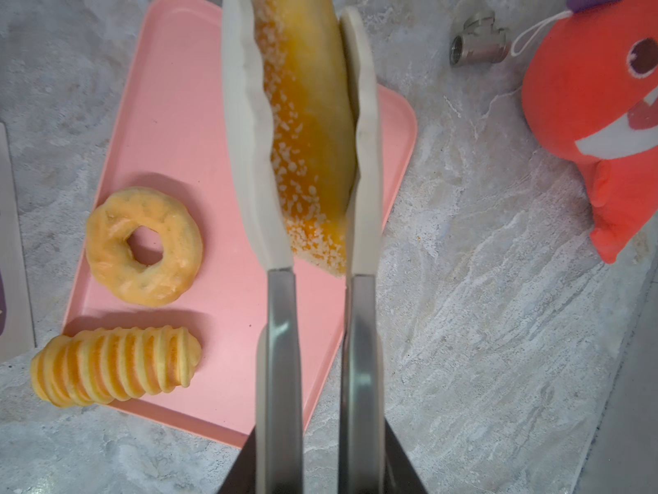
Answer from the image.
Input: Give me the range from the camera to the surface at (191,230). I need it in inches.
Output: Around 10.1 in
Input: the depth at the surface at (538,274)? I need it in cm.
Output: Around 31.9 cm
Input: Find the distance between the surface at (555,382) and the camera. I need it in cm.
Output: Around 33.1 cm
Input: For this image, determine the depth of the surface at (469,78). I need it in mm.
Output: Around 297 mm
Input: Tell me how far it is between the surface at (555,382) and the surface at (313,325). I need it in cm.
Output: Around 30.1 cm
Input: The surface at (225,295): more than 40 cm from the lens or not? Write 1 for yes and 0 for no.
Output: 0
